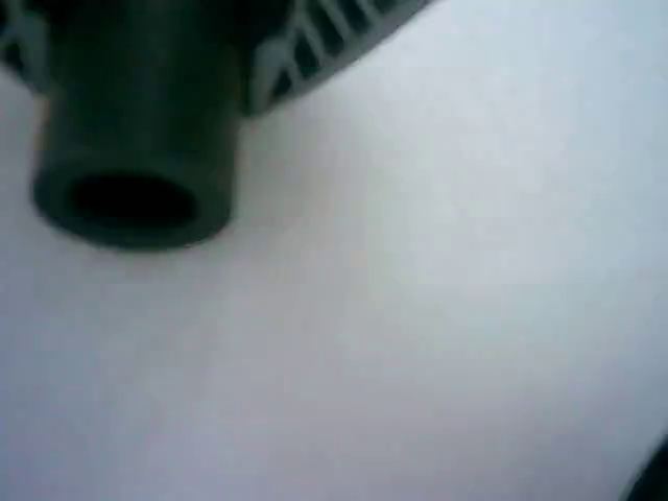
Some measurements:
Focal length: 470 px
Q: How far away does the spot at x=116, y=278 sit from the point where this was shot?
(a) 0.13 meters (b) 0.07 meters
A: a
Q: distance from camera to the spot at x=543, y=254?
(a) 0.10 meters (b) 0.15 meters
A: b
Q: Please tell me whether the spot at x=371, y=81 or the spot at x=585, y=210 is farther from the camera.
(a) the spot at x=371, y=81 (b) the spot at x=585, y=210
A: b
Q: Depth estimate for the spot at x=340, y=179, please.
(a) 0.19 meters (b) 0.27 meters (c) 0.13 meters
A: c
